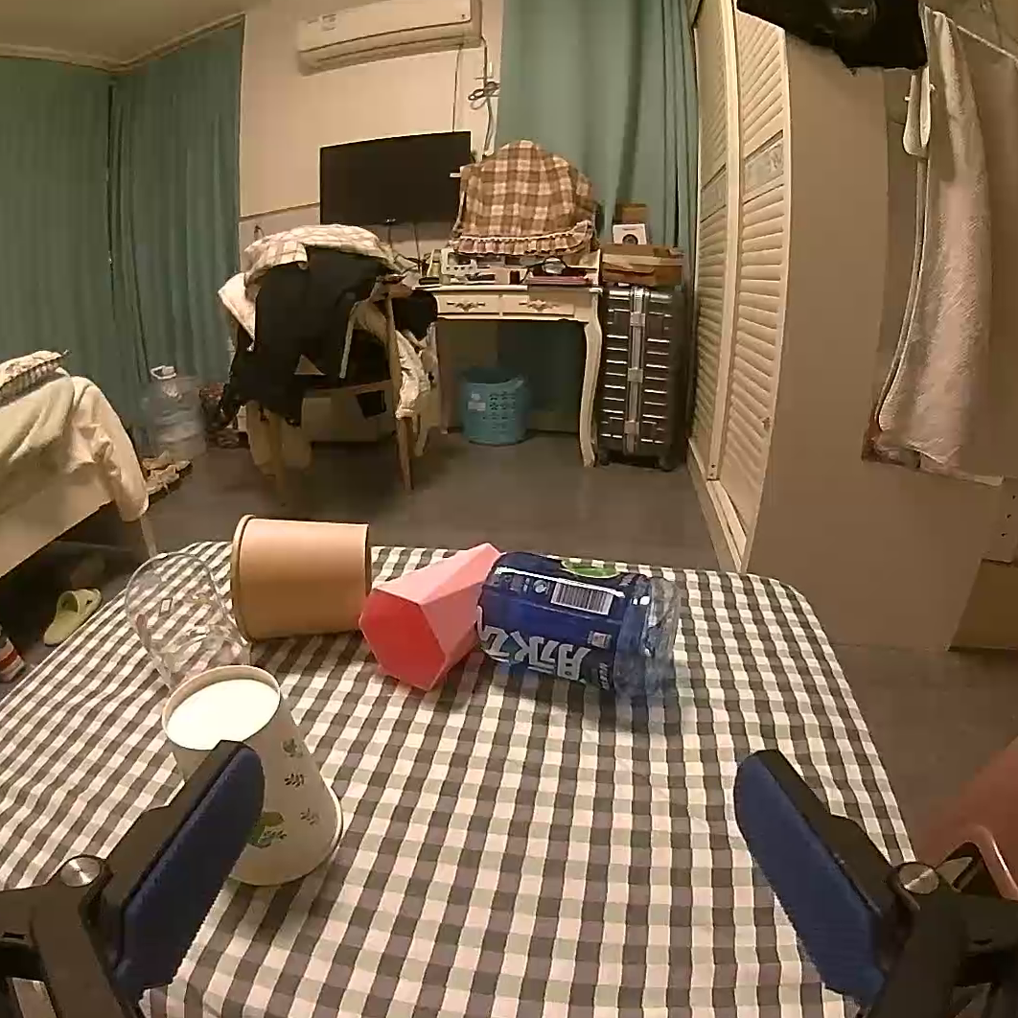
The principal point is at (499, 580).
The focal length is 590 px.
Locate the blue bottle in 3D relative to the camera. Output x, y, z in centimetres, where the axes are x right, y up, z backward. (3.3, -2.1, -32.1)
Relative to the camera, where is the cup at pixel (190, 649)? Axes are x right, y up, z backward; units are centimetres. (-18.6, -4.1, -31.8)
